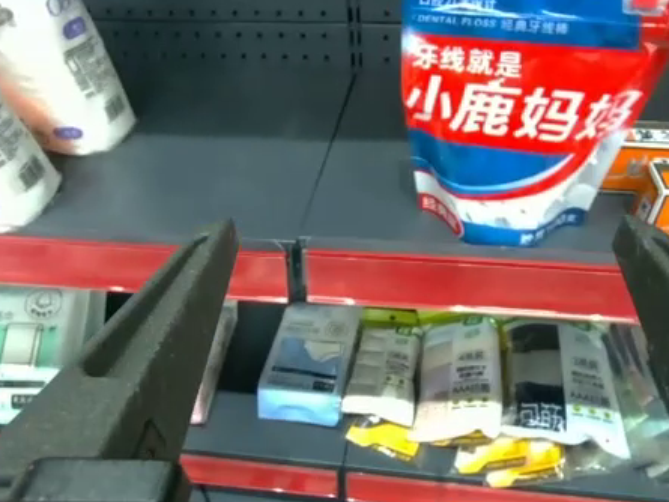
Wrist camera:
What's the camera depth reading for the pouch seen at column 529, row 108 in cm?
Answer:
26.9 cm
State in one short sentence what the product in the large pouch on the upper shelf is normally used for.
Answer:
It is dental floss, used for cleaning between teeth.
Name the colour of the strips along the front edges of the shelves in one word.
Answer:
Red.
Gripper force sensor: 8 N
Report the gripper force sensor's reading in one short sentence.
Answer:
The gripper force sensor reads 8 N.
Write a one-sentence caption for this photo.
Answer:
A robot gripper reaches toward store shelves stocked with packaged goods.
